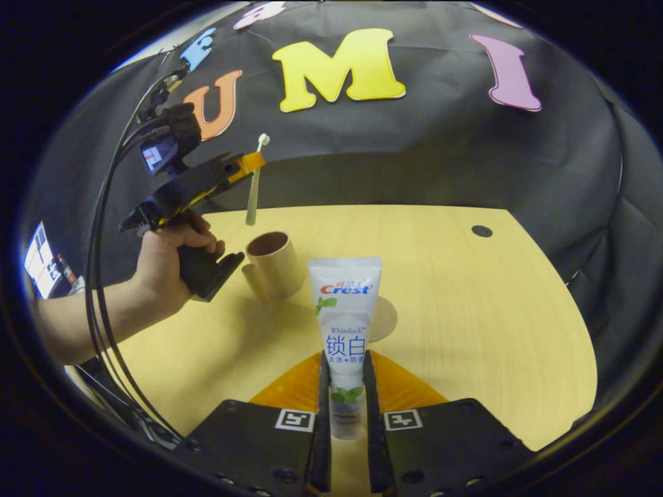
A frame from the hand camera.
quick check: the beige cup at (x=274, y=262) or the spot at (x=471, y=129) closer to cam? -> the beige cup at (x=274, y=262)
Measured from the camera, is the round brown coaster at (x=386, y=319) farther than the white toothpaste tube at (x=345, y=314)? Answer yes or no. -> yes
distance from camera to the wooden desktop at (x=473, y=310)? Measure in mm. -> 272 millimeters
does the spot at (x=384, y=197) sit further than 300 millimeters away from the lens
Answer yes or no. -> yes
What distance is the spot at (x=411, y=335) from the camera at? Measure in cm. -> 26.3 centimeters
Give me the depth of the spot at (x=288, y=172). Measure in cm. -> 61.5 centimeters
